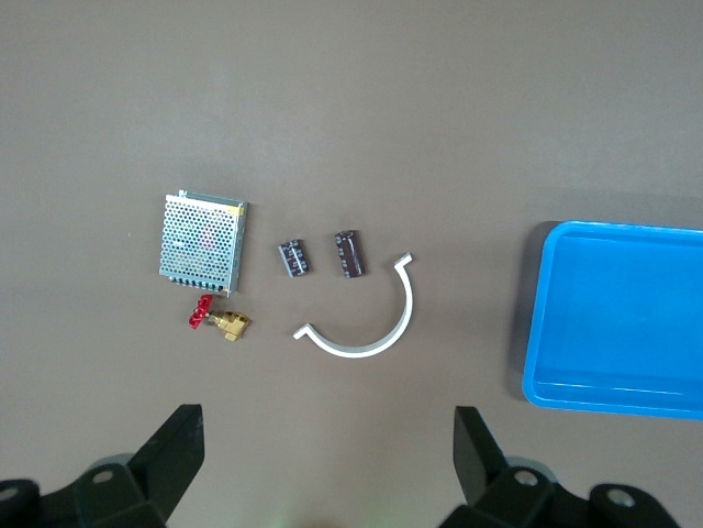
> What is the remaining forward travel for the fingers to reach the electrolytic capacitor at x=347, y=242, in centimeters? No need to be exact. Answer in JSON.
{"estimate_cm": 42}
